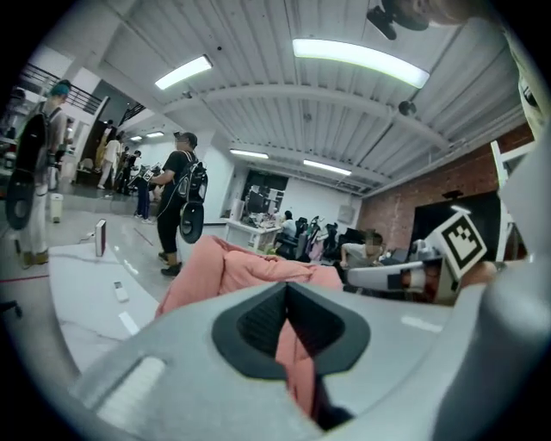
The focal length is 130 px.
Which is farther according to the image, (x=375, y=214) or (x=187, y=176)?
(x=375, y=214)

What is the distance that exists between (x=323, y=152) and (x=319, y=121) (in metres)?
1.063

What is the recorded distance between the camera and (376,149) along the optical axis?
7.026 ft

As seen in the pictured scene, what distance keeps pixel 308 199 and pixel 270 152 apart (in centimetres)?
192.8

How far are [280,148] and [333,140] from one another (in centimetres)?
155.9

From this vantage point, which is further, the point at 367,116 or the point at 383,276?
the point at 367,116

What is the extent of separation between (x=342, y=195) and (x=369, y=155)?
181.2 cm

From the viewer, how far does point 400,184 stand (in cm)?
231.0

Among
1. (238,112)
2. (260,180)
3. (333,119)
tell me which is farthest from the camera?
(260,180)

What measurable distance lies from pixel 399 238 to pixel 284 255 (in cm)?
227.3

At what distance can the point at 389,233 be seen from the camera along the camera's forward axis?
2391 millimetres

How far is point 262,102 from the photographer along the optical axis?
183.4 centimetres

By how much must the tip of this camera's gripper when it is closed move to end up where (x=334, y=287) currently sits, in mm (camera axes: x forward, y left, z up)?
(336, -193, -216)

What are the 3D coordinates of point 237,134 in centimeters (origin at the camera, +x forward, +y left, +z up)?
(316.4, 125.5, 231.6)

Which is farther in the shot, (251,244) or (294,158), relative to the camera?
(294,158)

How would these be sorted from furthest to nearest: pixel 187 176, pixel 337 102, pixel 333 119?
pixel 333 119, pixel 337 102, pixel 187 176

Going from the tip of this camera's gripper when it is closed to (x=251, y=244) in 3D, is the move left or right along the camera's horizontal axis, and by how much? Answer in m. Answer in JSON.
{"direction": "left", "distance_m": 0.653}

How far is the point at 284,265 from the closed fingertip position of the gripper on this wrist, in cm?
45.7

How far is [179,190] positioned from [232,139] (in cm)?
322.6

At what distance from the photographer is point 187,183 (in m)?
1.093

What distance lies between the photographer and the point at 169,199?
106.2 centimetres

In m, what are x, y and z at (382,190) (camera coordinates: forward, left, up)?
(2.992, -2.739, 0.731)

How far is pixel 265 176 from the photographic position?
15.041 ft

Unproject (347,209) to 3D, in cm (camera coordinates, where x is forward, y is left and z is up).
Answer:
(406.7, -217.5, 26.1)

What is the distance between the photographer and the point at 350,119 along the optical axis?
1685mm

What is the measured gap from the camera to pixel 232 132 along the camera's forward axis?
9.984ft

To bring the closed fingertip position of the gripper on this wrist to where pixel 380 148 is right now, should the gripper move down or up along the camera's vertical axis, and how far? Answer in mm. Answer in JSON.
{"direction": "up", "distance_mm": 1442}
